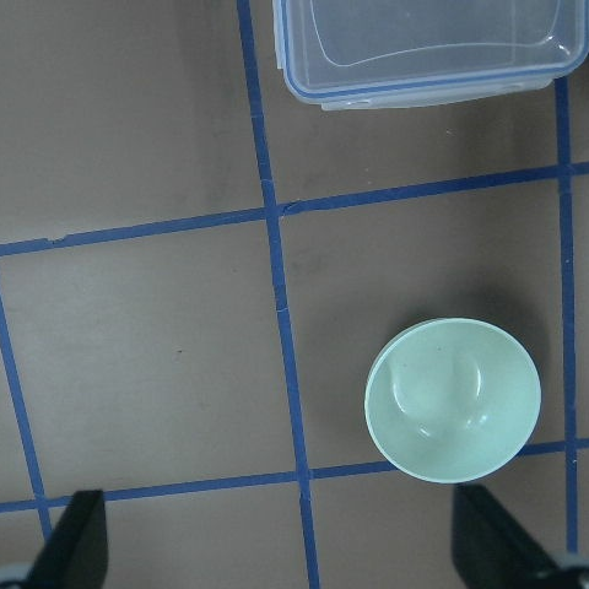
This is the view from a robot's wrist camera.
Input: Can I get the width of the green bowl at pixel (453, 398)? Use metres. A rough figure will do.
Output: Just about 0.13 metres.
